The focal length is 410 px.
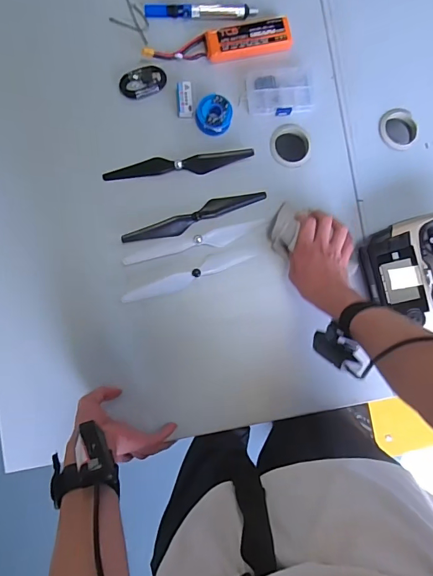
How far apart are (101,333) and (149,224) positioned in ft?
0.593

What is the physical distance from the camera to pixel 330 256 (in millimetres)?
607

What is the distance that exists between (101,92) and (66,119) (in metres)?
0.071

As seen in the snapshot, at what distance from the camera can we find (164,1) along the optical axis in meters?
0.660

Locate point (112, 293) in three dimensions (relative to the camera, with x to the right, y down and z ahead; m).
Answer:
(-0.155, 0.009, 0.615)

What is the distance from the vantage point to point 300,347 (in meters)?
0.668

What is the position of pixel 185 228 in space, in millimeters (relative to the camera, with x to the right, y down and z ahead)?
(-49, -92, 641)

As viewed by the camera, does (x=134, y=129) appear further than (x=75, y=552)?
Yes

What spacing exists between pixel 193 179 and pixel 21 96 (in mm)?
274

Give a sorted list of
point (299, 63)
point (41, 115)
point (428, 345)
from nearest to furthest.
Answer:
point (428, 345)
point (41, 115)
point (299, 63)

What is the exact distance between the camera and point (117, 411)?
0.633 metres

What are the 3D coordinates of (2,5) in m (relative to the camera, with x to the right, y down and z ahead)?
(-0.309, -0.408, 0.595)

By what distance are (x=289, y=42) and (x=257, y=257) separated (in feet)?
1.120

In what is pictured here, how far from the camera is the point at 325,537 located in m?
0.405

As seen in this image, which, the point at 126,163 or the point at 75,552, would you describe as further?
the point at 126,163

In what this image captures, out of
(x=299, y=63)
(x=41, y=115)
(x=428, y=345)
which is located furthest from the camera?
(x=299, y=63)

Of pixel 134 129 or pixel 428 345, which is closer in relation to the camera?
pixel 428 345

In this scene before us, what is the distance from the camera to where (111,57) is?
643mm

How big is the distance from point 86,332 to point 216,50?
482 mm

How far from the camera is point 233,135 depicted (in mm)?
660

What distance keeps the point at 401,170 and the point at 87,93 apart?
0.516 meters

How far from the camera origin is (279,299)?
2.180 ft

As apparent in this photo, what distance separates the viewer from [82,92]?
2.080 feet
